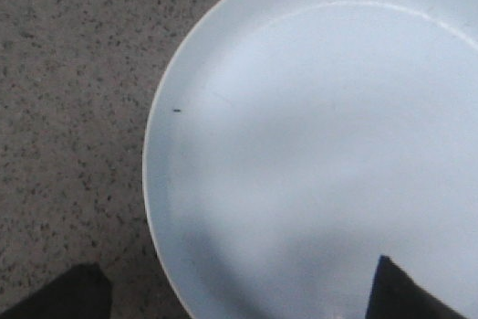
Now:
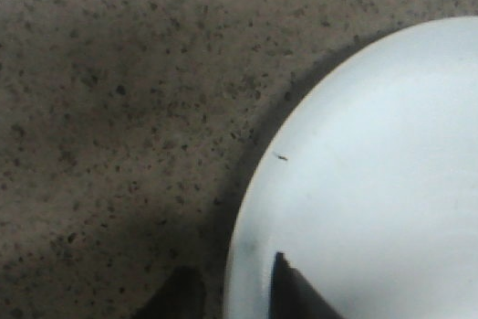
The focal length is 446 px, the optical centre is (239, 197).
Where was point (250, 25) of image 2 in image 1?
out of view
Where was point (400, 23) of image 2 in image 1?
out of view
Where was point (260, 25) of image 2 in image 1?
out of view
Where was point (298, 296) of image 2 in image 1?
on the gripper
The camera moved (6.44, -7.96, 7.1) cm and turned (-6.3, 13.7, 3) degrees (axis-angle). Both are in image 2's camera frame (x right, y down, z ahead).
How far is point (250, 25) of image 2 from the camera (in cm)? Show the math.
Same point in image 1: out of view, so can't triangulate
Depth ≈ 14.4 cm
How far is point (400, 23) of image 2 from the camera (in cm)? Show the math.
Same point in image 1: out of view, so can't triangulate
Depth ≈ 15.6 cm
